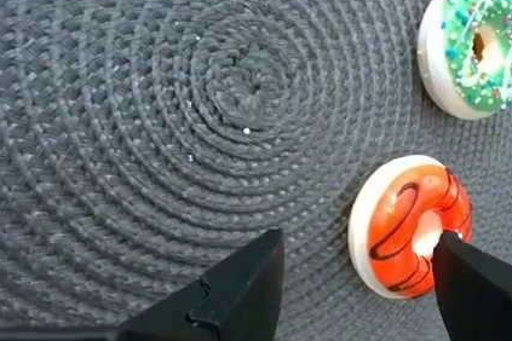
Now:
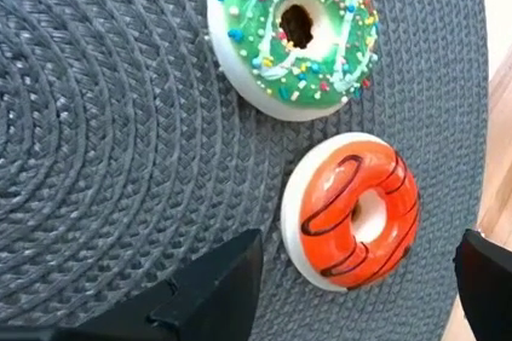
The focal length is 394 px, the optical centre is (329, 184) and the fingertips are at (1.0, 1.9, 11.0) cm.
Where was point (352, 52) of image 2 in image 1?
out of view
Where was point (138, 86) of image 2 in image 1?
[369, 83]
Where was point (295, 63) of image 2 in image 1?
[481, 76]
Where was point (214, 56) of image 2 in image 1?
[418, 66]
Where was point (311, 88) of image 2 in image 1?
[488, 96]
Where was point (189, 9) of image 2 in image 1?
[403, 30]
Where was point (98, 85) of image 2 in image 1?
[347, 79]
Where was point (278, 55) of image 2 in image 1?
[473, 69]
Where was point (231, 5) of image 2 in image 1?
[451, 32]
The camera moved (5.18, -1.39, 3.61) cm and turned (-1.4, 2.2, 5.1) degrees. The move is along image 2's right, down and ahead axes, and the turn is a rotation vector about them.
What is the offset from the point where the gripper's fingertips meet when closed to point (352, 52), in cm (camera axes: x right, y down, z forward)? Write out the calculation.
In image 1: out of view, so can't triangulate
Depth by eye ≈ 10.8 cm
Right of the camera = (x - centre x) × depth / focal length = (352 - 329) × 10.8 / 394 = 0.6 cm
Down from the camera = (y - centre y) × depth / focal length = (52 - 184) × 10.8 / 394 = -3.6 cm
From the fingertips = (right, down, depth) - fingertips = (0.6, -3.6, 10.8) - (1.0, 1.9, 11.0) = (-0.4, -5.5, -0.2) cm
Is that point where the fingertips would close? no
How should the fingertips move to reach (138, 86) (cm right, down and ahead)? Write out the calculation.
In image 1: (369, 83)
Lens distortion: small
Corrected for the turn = (369, 83) rotated by (1.4, -2.2, -5.1) degrees = (344, 70)
Disparity in x = 344 - 138 = 206 px
Pixels from centre = 344 - 329 = 15 px
Depth = (focal length × move right - pixels from centre × move ahead) / disparity = (394 × 5.18 - 15 × 3.61) / 206 = (2040.92 - 54.15) / 206 = 1986.77 / 206 = 9.6 cm
Right of the camera = (x - centre x) × depth / focal length = (138 - 329) × 9.6 / 394 = -4.7 cm
Down from the camera = (y - centre y) × depth / focal length = (86 - 184) × 9.6 / 394 = -2.4 cm
From the fingertips = (right, down, depth) - fingertips = (-4.7, -2.4, 9.6) - (1.0, 1.9, 11.0) = (-5.7, -4.3, -1.4) cm
Is that point where the fingertips would close? no
